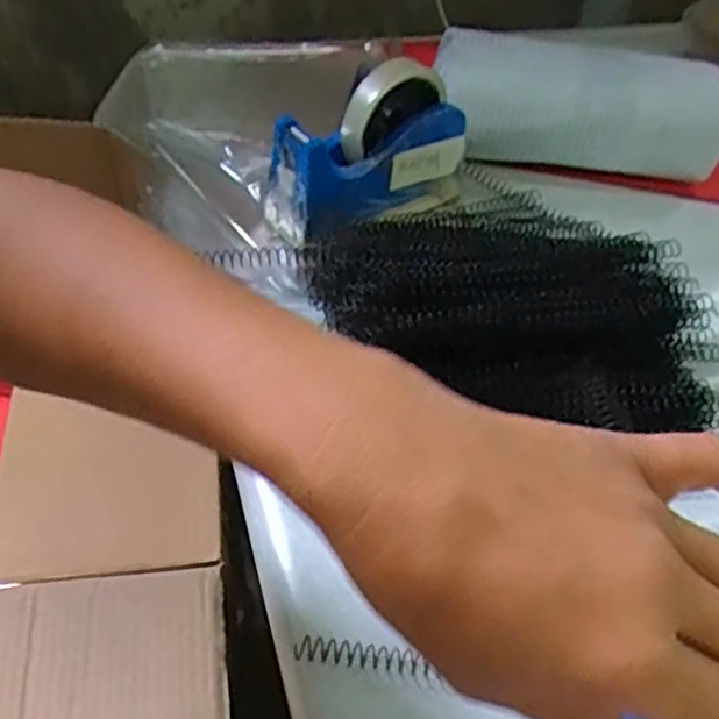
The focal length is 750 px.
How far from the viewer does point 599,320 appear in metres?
0.459

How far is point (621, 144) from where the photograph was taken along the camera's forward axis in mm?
652

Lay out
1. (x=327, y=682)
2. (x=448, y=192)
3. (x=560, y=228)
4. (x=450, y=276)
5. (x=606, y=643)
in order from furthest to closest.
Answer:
(x=448, y=192) > (x=560, y=228) > (x=450, y=276) > (x=327, y=682) > (x=606, y=643)

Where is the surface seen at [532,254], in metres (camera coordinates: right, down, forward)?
(0.113, -0.068, 0.495)

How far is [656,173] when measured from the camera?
2.188ft

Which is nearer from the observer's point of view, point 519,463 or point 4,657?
point 519,463

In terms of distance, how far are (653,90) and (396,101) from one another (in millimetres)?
233

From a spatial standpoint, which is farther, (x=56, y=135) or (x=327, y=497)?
(x=56, y=135)

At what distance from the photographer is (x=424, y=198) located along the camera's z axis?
0.613 metres

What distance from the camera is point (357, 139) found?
1.858 feet

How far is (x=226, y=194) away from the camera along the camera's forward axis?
2.188ft

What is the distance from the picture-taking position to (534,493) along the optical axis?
0.585 feet

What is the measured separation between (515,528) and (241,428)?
0.073m

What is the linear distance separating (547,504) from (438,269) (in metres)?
0.291

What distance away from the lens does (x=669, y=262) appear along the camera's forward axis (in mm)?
499

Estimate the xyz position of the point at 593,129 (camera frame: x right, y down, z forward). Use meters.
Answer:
(0.198, -0.193, 0.646)

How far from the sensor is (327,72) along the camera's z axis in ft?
2.805

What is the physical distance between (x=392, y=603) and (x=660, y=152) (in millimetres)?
586

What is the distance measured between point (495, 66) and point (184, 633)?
0.508 m

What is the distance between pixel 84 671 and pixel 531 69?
1.886ft

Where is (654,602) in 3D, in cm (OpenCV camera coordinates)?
(6.8, 5.6, 17.1)

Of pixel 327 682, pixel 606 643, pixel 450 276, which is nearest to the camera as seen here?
pixel 606 643
